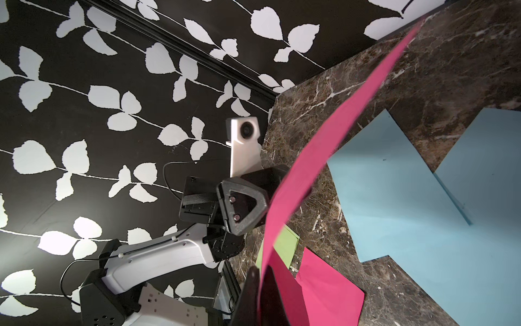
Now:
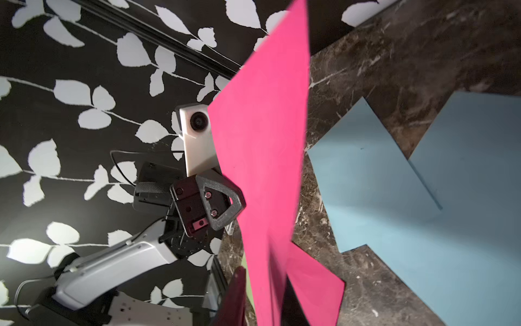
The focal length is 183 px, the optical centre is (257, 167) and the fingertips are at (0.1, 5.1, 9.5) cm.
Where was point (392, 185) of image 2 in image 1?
[416, 198]
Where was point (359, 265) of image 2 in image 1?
[381, 276]
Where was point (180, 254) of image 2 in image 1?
[217, 256]
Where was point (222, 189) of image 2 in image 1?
[249, 192]
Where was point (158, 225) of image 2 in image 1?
[199, 227]
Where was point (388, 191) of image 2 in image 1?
[411, 203]
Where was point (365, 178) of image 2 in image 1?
[388, 189]
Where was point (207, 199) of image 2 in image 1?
[232, 204]
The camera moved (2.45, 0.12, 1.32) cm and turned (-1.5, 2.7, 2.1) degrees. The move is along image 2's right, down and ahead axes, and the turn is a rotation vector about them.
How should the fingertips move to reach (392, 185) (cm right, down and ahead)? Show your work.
In image 1: (416, 198)
Lens distortion: small
Without the rotation = (416, 198) rotated by (1.5, -2.7, -2.1) degrees = (402, 187)
Disparity in x = 402 − 392 = 10 px
Pixels from centre = 402 − 257 = 145 px
Depth = (focal length × move right − pixels from centre × move ahead) ÷ disparity = (183 × 2.45 − 145 × 1.32) ÷ 10 = (448.35 − 191.4) ÷ 10 = 256.95 ÷ 10 = 25.7 cm
Right of the camera = (x − centre x) × depth ÷ focal length = (392 − 257) × 25.7 ÷ 183 = 19.0 cm
Down from the camera = (y − centre y) × depth ÷ focal length = (185 − 167) × 25.7 ÷ 183 = 2.5 cm
From the fingertips = (right, down, depth) − fingertips = (19.0, 2.5, 25.7) − (0.1, 5.1, 9.5) = (18.9, -2.6, 16.2) cm
Would the fingertips close on that exact spot? no
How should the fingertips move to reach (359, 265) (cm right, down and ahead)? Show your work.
In image 1: (381, 276)
Lens distortion: small, but non-square pixels can throw off triangulation
Estimated depth ≈ 27.0 cm
Right of the camera ≈ 15.1 cm
Down from the camera ≈ 13.5 cm
From the fingertips = (right, down, depth) − fingertips = (15.1, 13.5, 27.0) − (0.1, 5.1, 9.5) = (15.0, 8.4, 17.5) cm
Would the fingertips close on that exact spot? no
